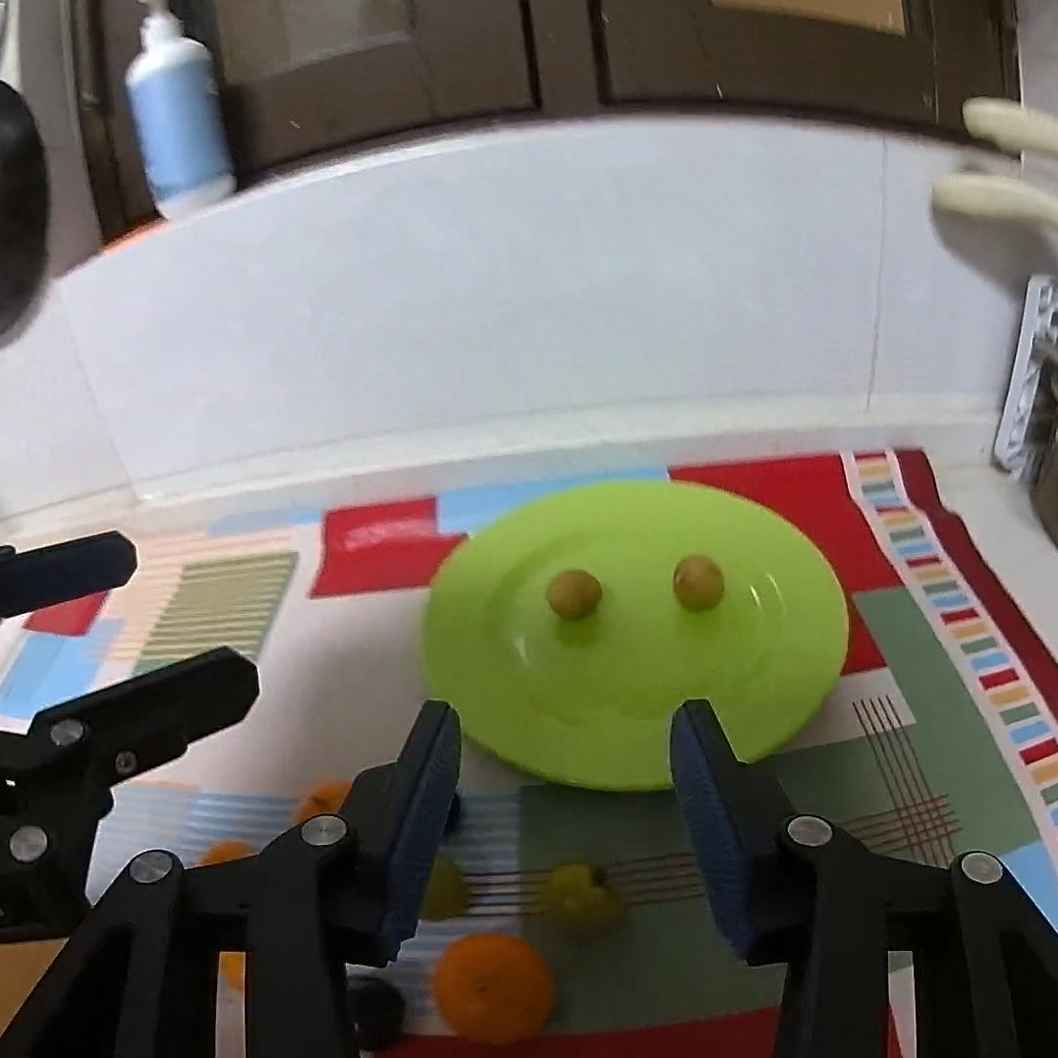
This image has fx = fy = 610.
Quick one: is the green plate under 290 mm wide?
Yes.
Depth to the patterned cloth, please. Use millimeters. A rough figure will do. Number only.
252
